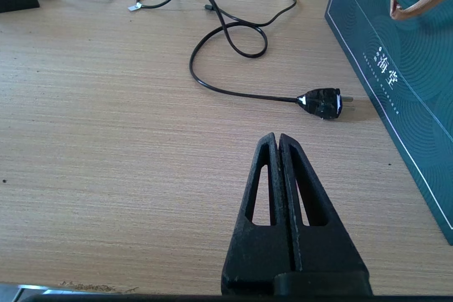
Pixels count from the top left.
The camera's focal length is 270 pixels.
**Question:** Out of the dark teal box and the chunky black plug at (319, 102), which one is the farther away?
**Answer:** the chunky black plug

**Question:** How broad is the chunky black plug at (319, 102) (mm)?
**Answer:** 28mm

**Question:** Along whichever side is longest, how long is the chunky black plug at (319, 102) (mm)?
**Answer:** 41mm

